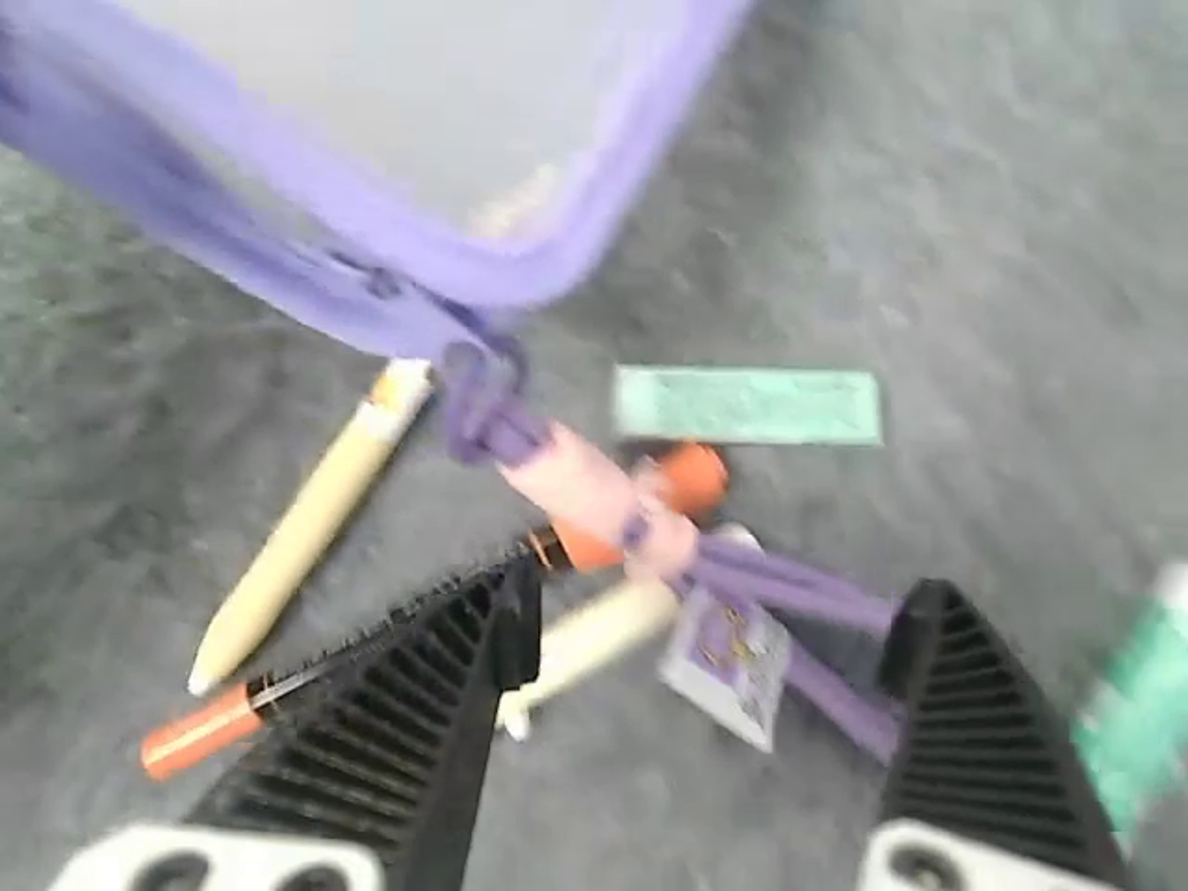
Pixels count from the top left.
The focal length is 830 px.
Question: What's the paper tag seen at [674, 403]'s width (centimetres)?
Answer: My estimate is 1.7 cm.

Question: How far does the paper tag seen at [674, 403] lie from the point of view of this shot (centimetres)?
Answer: Roughly 18.8 cm.

Question: Could you work out the distance between the green glue stick seen at [1133, 728] and the paper tag seen at [674, 403] (centimetres)?
Answer: Somewhere around 12.1 cm.

Question: Can you tell how far the green glue stick seen at [1133, 728] is from the camera (centimetres)?
Answer: Roughly 18.1 cm.

Question: How long is the paper tag seen at [674, 403] from one end to the other (centimetres)?
Answer: Somewhere around 6.0 cm.

